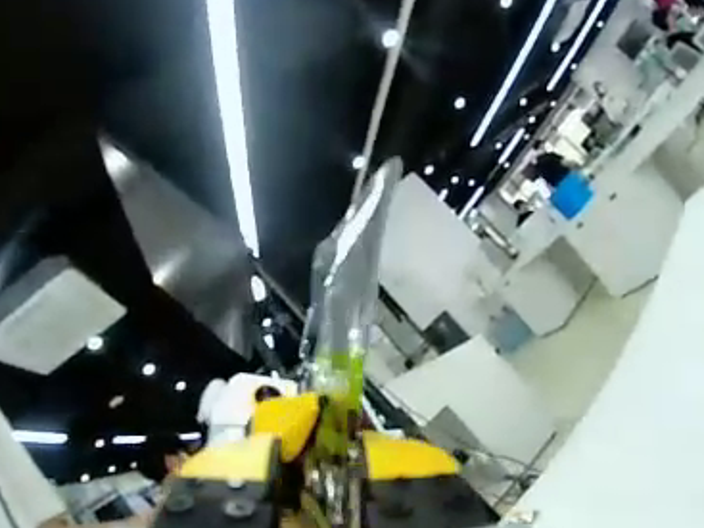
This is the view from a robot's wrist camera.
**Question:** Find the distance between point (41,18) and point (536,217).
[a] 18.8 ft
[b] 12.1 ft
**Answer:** [b]

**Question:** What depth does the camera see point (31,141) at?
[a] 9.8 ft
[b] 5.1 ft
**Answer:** [b]

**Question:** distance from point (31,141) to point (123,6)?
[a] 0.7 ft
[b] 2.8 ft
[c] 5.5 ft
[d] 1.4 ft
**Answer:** [b]

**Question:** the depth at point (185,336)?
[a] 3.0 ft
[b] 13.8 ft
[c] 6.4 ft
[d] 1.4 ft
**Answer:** [b]

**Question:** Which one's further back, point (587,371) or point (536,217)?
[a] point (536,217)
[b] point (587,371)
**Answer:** [a]

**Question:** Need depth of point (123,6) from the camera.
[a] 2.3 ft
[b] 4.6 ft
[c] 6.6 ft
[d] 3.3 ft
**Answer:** [b]

